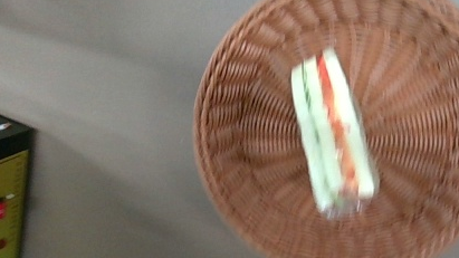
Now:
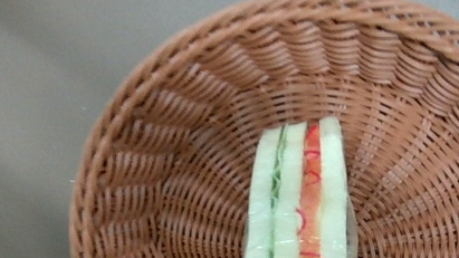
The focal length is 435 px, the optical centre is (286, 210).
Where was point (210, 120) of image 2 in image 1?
[257, 73]
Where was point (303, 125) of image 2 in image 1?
[313, 58]
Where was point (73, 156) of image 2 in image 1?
[179, 124]
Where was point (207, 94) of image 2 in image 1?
[253, 58]
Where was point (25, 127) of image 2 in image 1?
[145, 115]
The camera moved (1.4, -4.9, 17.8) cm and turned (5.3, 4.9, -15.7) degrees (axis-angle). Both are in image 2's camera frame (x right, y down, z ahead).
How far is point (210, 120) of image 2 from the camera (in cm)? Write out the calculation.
In image 1: (257, 73)
Lens distortion: small
Corrected for the turn = (257, 73) rotated by (-5.3, -4.9, 15.7) degrees = (253, 107)
Shift in x = 253 - 210 = 43 px
Pixels from centre = 253 - 286 = -33 px
Depth = (focal length · move right - pixels from centre · move ahead) / shift = (435 · 1.4 - (-33) · 17.8) / 43 = (609 - (-587.4)) / 43 = 1196.4 / 43 = 27.8 cm
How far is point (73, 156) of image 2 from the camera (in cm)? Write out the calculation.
In image 1: (179, 124)
Lens distortion: small
Corrected for the turn = (179, 124) rotated by (-5.3, -4.9, 15.7) degrees = (163, 132)
Shift in x = 163 - 73 = 90 px
Pixels from centre = 163 - 286 = -123 px
Depth = (focal length · move right - pixels from centre · move ahead) / shift = (435 · 1.4 - (-123) · 17.8) / 90 = (609 - (-2189.4)) / 90 = 2798.4 / 90 = 31.1 cm
